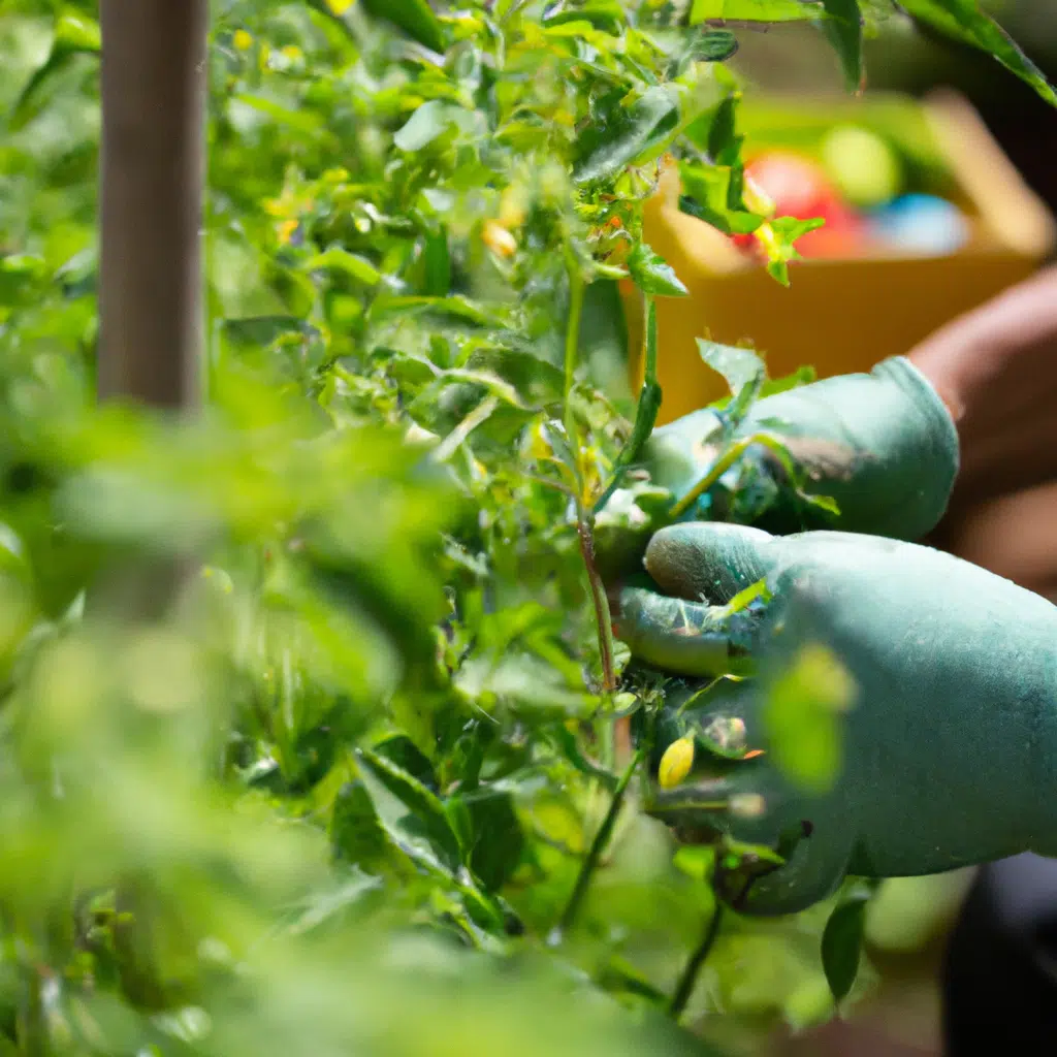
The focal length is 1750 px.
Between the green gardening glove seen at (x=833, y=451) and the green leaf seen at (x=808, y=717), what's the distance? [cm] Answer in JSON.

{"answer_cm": 42.5}

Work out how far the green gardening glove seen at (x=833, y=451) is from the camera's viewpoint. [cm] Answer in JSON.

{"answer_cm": 91.6}

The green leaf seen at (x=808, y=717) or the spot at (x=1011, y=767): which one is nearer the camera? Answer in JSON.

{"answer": "green leaf seen at (x=808, y=717)"}

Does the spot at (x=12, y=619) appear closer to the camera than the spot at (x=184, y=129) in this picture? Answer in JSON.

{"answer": true}

